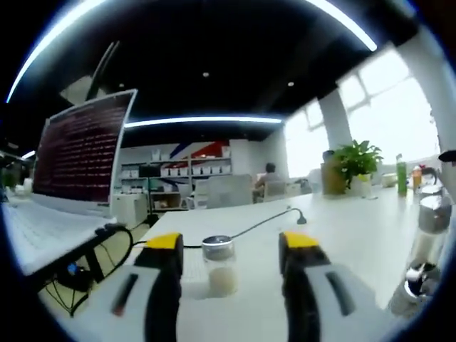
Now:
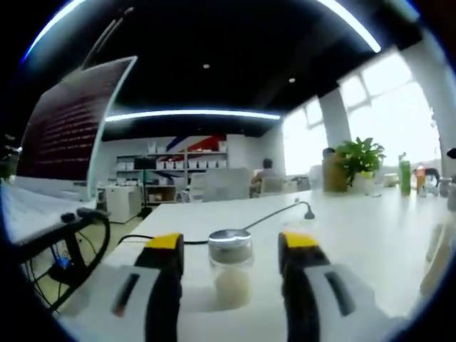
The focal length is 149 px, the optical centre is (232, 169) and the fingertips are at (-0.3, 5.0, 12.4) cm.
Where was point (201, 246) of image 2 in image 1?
[199, 250]
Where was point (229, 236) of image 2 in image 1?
[217, 241]
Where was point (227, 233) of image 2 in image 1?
[216, 239]
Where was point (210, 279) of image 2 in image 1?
[208, 276]
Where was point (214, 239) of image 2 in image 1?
[207, 244]
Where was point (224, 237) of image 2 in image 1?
[214, 242]
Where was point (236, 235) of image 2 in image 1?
[222, 241]
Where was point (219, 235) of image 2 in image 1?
[211, 240]
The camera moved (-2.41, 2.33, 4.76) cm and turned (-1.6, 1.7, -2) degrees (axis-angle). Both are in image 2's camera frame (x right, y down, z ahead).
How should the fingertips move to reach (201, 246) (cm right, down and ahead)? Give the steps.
In image 1: (199, 250)
Lens distortion: too large to triangulate
Depth ≈ 28.4 cm
Right of the camera ≈ -6.5 cm
Down from the camera ≈ 16.7 cm
Offset = (right, down, depth) - fingertips = (-6.5, 16.7, 28.4) - (-0.3, 5.0, 12.4) = (-6.2, 11.7, 16.0) cm
Between the fingers? no
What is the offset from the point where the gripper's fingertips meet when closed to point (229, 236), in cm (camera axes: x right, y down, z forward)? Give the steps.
In image 1: (217, 241)
Lens distortion: small
With the camera's turn undone = (217, 241) rotated by (1.6, -1.7, 2) degrees = (210, 236)
Parallax in x = 210 - 229 = -19 px
Pixels from centre = 210 - 232 = -22 px
Depth = (focal length · move right - pixels from centre · move ahead) / parallax = (149 · (-2.41) - (-22) · 4.76) / (-19) = (-359.09 - (-104.72)) / (-19) = -254.37 / (-19) = 13.4 cm
Right of the camera ≈ -0.2 cm
Down from the camera ≈ 6.5 cm
Offset = (right, down, depth) - fingertips = (-0.2, 6.5, 13.4) - (-0.3, 5.0, 12.4) = (0.1, 1.5, 1.0) cm
Between the fingers? maybe
